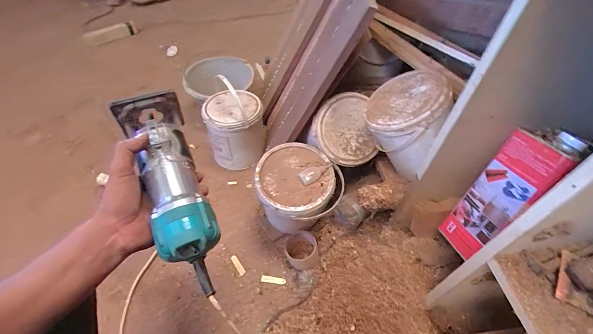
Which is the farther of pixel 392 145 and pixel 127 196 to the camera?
pixel 392 145

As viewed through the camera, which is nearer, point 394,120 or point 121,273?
point 394,120

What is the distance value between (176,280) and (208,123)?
0.439 meters

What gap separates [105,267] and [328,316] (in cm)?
52.4

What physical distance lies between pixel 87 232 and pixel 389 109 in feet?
1.901

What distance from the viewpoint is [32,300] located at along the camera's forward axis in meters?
0.323

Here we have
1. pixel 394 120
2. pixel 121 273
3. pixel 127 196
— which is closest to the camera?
pixel 127 196

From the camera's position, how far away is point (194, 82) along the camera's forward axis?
123.0 cm

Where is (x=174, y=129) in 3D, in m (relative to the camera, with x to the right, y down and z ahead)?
(-0.166, -0.051, 0.413)

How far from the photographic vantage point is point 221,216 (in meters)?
0.913

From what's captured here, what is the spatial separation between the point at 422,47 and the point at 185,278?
87.0 cm

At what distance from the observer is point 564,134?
48.1cm

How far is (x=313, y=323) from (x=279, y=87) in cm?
74.8

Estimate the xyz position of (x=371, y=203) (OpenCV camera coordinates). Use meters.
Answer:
(0.172, 0.085, 0.703)

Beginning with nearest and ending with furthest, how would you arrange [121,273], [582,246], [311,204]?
[582,246], [311,204], [121,273]

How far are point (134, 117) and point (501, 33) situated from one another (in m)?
0.510

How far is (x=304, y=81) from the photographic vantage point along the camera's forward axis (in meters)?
0.860

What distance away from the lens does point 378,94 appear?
0.727 metres

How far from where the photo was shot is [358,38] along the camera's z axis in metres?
0.631

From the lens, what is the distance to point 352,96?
2.503 feet

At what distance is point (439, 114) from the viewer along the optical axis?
23.15 inches

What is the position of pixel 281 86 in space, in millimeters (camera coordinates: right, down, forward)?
(-54, -285, 1072)

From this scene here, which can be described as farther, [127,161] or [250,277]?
[250,277]
